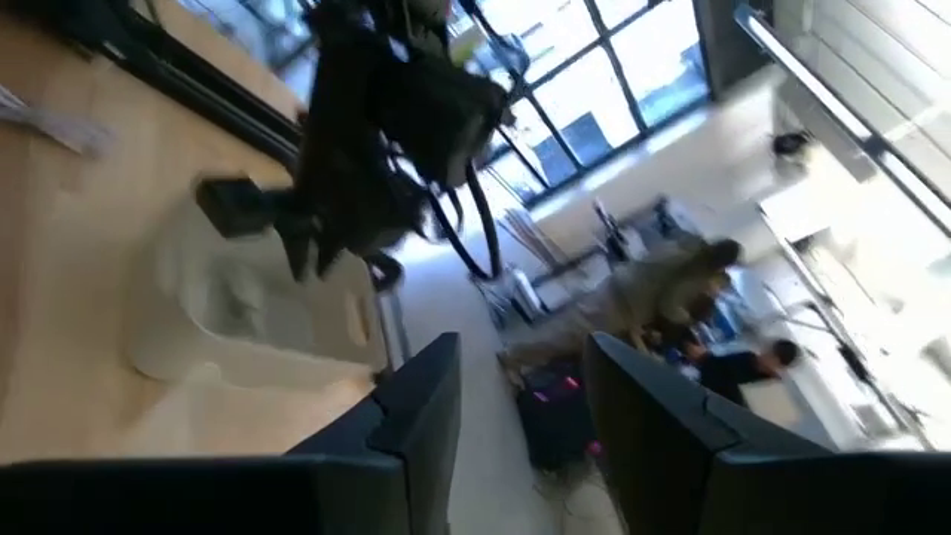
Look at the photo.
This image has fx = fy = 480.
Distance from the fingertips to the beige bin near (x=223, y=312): 39.5 cm.
